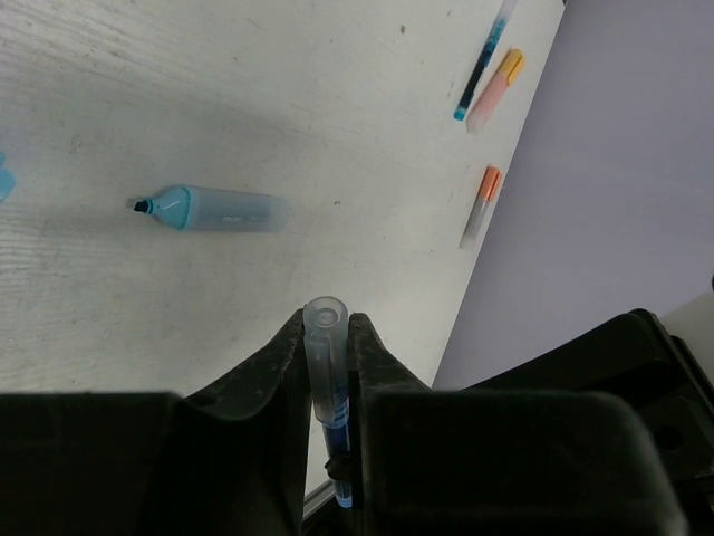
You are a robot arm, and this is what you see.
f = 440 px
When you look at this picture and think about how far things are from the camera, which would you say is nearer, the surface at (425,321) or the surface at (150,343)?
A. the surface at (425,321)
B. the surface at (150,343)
B.
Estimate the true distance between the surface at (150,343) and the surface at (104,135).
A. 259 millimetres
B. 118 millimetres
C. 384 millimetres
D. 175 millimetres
B.
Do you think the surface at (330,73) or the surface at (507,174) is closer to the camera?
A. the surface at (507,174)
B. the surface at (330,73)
B.
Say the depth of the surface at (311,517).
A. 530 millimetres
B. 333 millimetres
A.
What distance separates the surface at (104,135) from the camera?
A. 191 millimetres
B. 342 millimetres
A.
